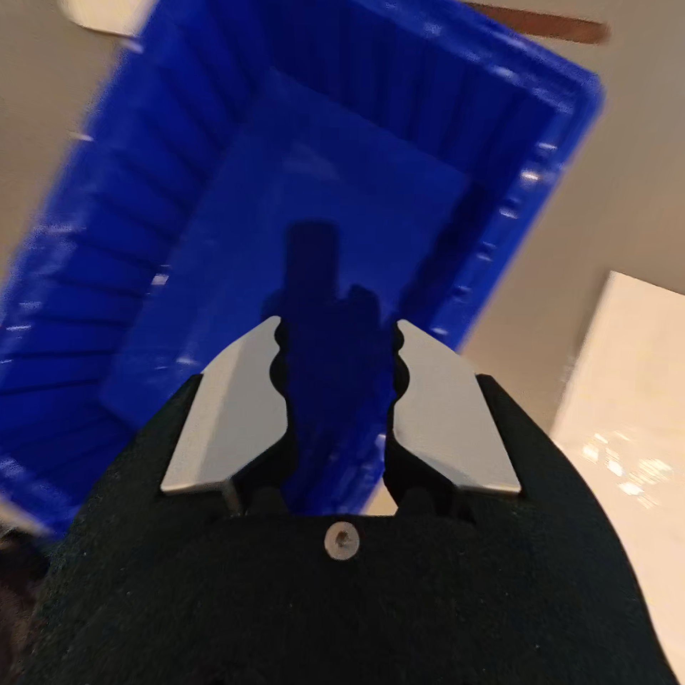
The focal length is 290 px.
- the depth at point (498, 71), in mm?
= 180
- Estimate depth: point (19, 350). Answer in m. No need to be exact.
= 0.21
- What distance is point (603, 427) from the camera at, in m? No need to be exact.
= 0.26
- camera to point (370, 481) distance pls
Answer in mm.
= 185
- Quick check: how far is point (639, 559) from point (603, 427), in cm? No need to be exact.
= 12
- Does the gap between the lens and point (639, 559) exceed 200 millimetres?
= yes
